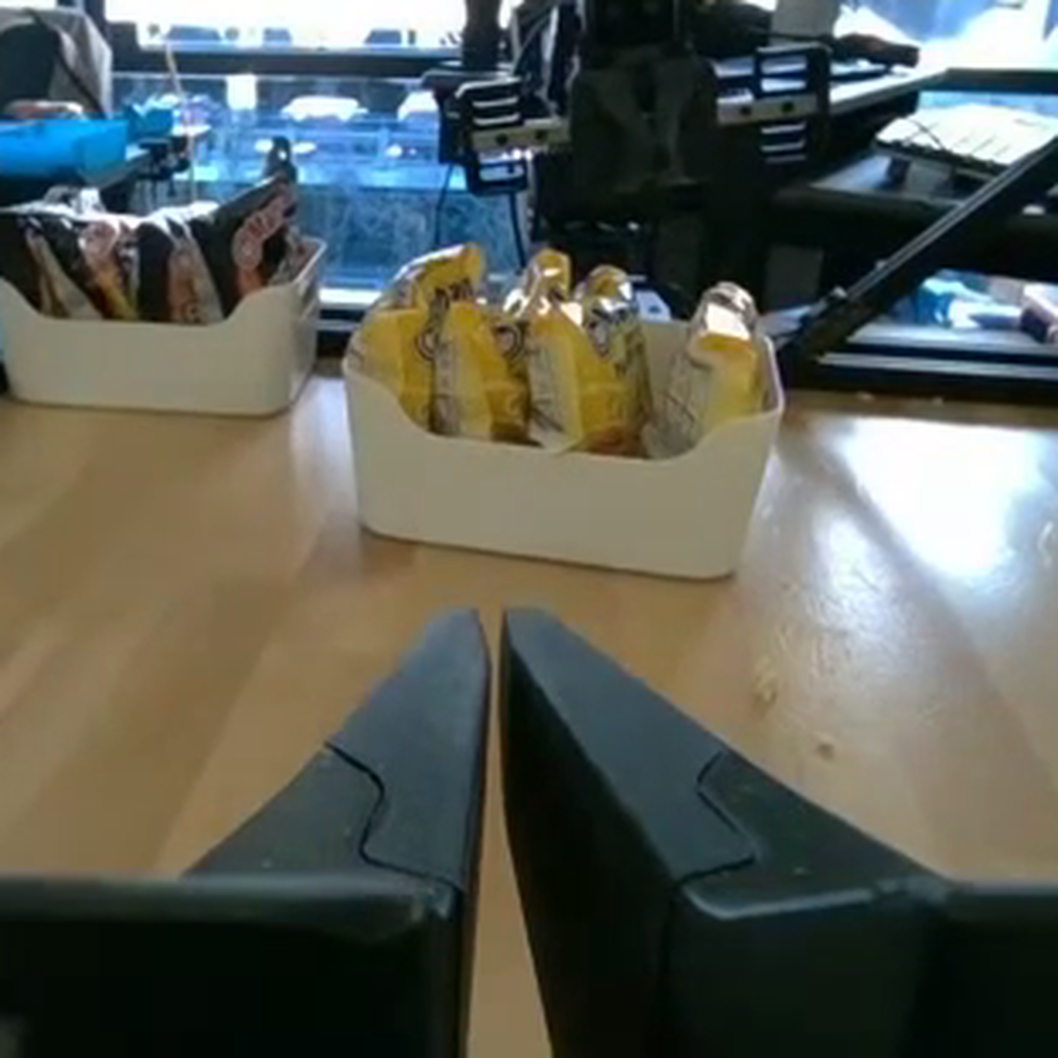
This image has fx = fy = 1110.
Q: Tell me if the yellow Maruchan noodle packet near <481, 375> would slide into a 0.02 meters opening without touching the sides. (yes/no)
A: No.
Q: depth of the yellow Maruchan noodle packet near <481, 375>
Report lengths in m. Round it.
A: 0.49 meters.
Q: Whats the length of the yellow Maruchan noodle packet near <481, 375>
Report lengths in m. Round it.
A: 0.06 meters.
